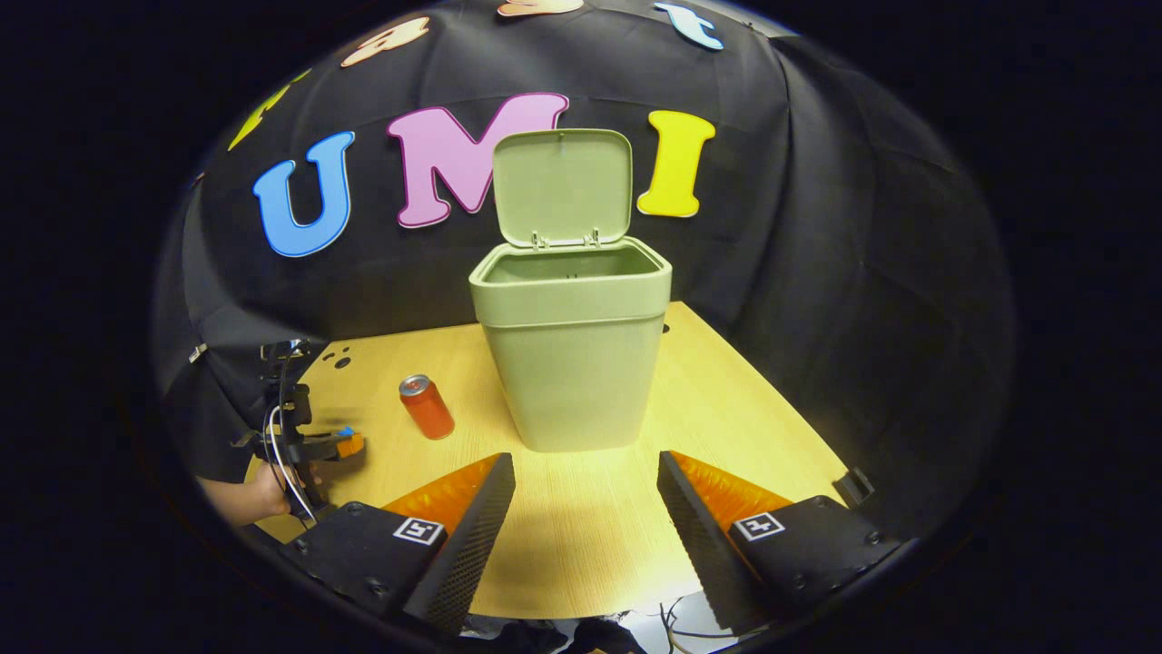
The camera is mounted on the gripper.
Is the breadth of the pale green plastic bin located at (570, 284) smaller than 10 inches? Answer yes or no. Yes.
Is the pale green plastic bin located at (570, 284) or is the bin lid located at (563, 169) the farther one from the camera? The bin lid.
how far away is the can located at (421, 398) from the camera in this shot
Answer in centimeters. Approximately 37.4 centimeters.
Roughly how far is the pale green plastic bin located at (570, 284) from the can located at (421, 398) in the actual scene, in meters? Approximately 0.300 meters.
